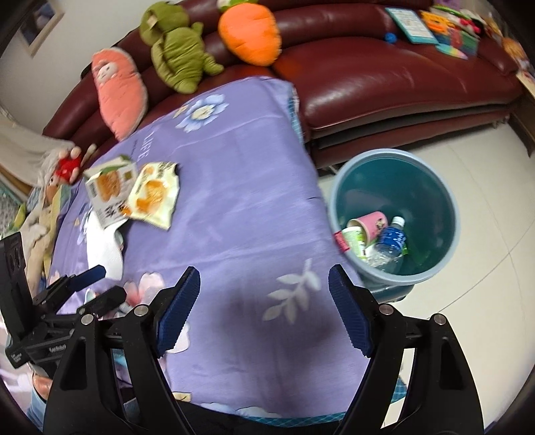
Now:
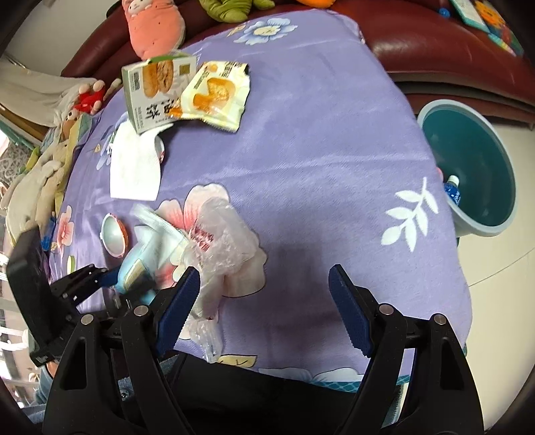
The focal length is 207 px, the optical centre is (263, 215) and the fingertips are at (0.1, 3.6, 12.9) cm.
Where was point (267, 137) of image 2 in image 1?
[188, 235]
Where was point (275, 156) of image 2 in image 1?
[193, 251]
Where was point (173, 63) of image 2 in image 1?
[118, 172]
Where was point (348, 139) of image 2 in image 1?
[243, 233]
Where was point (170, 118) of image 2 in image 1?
[123, 215]
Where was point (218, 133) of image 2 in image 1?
[157, 229]
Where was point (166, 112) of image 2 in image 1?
[120, 210]
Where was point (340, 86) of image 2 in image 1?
[244, 178]
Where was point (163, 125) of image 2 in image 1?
[119, 221]
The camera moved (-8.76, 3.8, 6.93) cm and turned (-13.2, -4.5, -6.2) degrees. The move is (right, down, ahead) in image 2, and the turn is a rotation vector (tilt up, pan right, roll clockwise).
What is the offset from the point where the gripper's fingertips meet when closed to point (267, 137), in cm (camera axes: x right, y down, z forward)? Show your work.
Same point in image 1: (188, 235)
Lens distortion: too large to triangulate
Depth ~ 21.4 cm
Right of the camera ~ 0.4 cm
Down from the camera ~ -8.5 cm
Offset = (right, down, depth) - fingertips = (0.4, -8.5, 21.4) - (0.1, 3.6, 12.9) = (0.3, -12.1, 8.5) cm
Would the fingertips close on that exact spot? no
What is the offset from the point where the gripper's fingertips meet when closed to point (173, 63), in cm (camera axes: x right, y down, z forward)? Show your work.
Same point in image 1: (118, 172)
Lens distortion: too large to triangulate
Depth ~ 19.1 cm
Right of the camera ~ -11.5 cm
Down from the camera ~ -19.3 cm
Offset = (right, down, depth) - fingertips = (-11.5, -19.3, 19.1) - (0.1, 3.6, 12.9) = (-11.6, -22.9, 6.2) cm
Would the fingertips close on that exact spot? no
